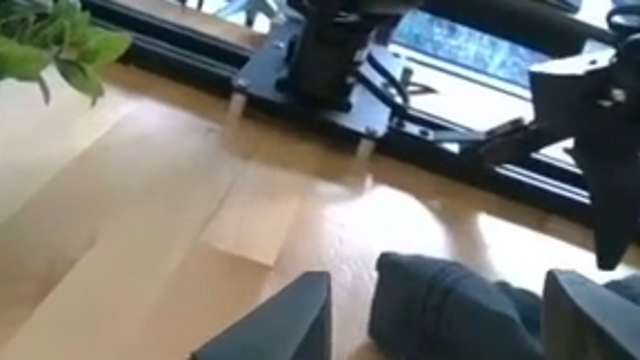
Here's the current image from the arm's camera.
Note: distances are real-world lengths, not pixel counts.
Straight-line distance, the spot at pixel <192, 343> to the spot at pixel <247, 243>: 9.6 centimetres.
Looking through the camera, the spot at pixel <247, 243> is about 43.4 centimetres away.
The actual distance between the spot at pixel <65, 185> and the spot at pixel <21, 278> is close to 8.9 centimetres.
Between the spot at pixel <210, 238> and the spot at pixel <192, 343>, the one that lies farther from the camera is the spot at pixel <210, 238>.
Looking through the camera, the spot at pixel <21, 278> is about 35.4 centimetres away.
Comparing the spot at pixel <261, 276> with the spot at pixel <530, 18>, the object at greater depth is the spot at pixel <530, 18>.
